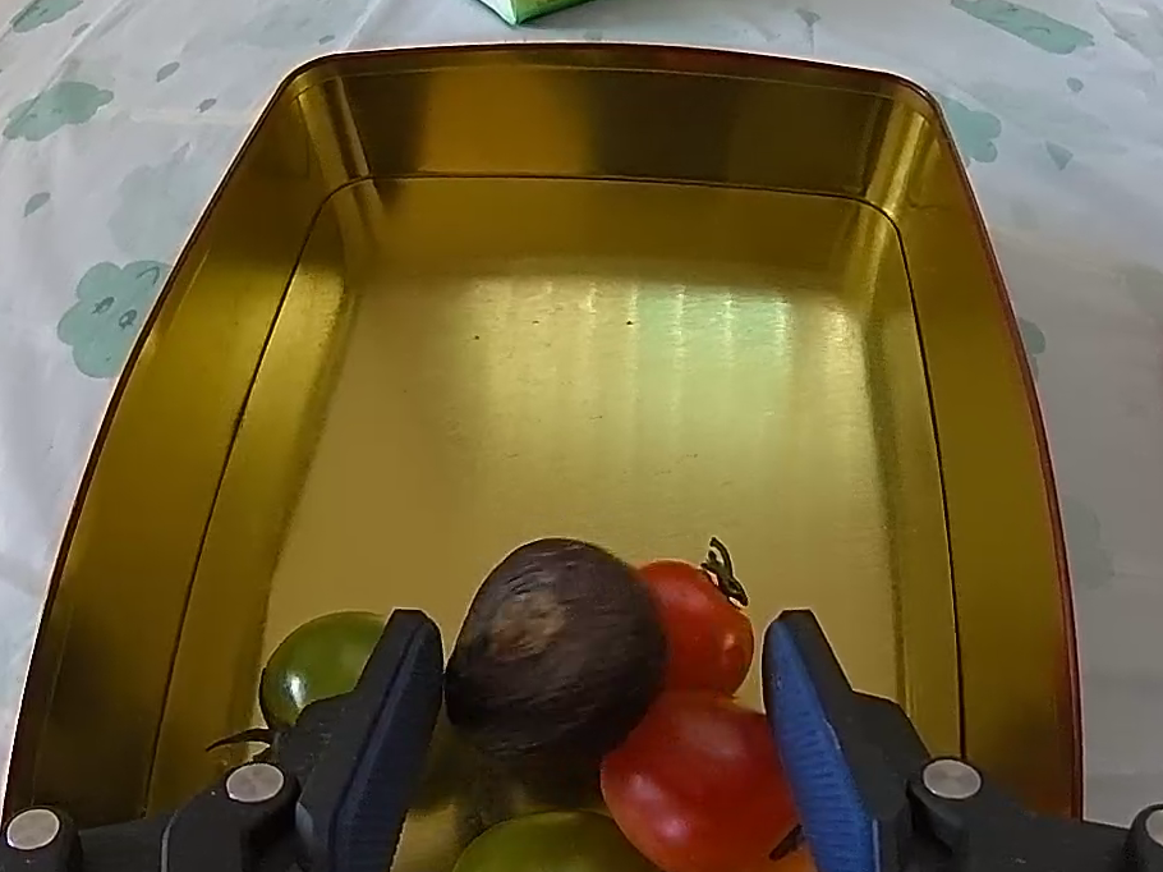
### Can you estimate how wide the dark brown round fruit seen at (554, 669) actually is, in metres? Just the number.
0.031

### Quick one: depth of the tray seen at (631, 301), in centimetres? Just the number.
20.6

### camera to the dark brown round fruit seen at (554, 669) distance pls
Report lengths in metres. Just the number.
0.110

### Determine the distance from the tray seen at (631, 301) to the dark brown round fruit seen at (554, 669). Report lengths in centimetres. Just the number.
11.9

